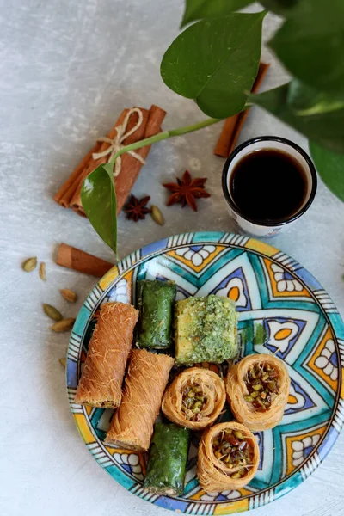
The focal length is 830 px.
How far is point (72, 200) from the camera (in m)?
0.571
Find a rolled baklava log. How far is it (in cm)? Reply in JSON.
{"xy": [107, 356], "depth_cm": 53.1}
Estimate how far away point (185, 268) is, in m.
0.563
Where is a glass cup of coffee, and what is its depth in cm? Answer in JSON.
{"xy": [268, 185], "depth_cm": 54.1}
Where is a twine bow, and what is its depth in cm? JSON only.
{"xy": [119, 141], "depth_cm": 57.8}
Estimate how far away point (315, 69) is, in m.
0.306
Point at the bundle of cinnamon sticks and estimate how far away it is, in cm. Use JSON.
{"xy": [126, 160], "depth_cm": 57.8}
